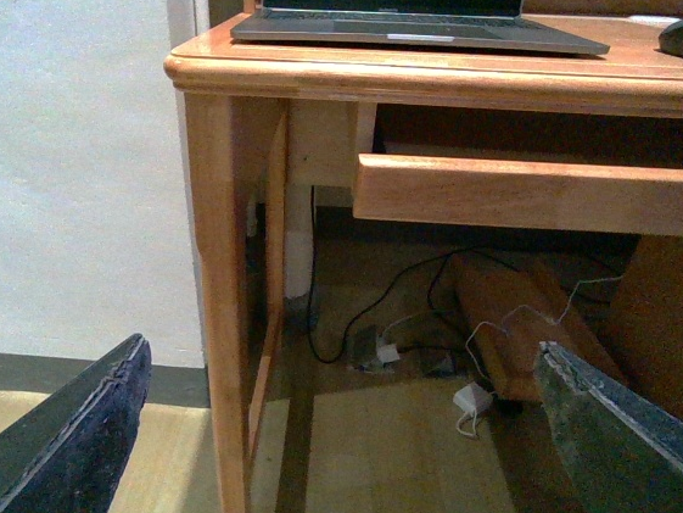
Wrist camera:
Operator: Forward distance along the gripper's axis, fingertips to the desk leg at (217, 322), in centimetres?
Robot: I'd say 30.1 cm.
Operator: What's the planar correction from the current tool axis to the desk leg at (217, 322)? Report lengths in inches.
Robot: The gripper should go 3.5 in left and 8.9 in down.
